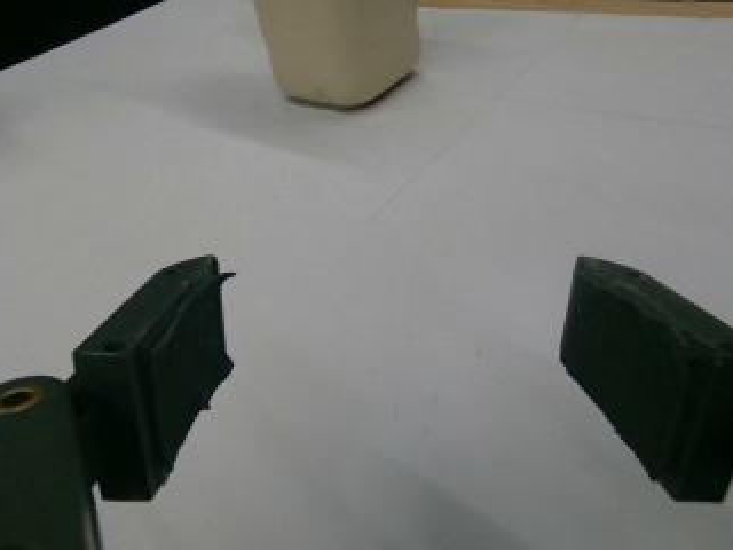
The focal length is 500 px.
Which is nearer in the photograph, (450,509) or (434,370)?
(450,509)

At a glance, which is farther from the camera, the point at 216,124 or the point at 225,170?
the point at 216,124

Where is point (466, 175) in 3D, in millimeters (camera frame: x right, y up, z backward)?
(48, 48, -240)

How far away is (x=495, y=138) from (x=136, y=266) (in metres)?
0.19

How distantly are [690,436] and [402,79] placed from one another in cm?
30.7

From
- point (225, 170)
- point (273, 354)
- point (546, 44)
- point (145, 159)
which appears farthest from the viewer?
point (546, 44)

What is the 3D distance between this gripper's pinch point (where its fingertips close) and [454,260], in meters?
0.09

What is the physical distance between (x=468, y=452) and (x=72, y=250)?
0.699 ft

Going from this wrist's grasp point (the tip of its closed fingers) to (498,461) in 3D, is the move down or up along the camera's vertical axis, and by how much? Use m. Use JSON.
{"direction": "down", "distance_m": 0.043}

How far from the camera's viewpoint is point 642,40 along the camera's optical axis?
32.6 centimetres

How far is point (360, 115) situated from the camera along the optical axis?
0.30 meters

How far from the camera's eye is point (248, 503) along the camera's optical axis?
0.452 ft

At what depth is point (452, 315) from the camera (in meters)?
0.18

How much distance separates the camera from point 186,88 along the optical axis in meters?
0.39

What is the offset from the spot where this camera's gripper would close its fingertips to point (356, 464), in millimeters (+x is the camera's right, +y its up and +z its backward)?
(-9, -46, -29)

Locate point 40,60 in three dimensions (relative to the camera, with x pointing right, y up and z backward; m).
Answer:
(-0.339, 0.222, -0.503)

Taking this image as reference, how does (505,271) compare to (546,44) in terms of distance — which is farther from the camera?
(546,44)

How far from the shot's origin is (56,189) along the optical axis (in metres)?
0.29

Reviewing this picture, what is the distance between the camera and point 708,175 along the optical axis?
0.21m

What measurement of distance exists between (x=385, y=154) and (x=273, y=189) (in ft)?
0.20

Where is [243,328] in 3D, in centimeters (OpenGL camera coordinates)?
(-4.7, -2.0, -18.8)

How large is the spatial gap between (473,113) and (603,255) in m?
0.13

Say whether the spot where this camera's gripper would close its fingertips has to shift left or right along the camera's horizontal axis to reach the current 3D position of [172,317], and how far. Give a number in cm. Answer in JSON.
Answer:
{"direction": "left", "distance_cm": 3.7}

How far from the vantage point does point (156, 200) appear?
10.49 inches

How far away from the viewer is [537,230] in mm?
204

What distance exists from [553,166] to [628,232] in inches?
2.17

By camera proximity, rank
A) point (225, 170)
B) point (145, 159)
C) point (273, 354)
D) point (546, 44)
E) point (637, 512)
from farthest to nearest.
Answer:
point (546, 44), point (145, 159), point (225, 170), point (273, 354), point (637, 512)
